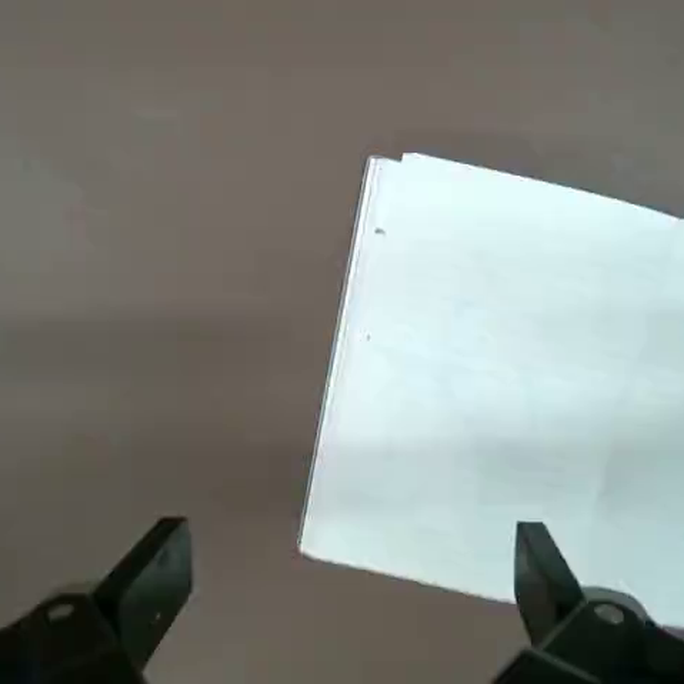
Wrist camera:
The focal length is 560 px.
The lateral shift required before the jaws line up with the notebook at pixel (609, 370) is 12 centimeters right.
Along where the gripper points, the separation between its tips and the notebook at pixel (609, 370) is 13 centimeters.
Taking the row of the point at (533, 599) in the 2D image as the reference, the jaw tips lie above it.
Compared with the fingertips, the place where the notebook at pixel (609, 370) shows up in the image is higher.
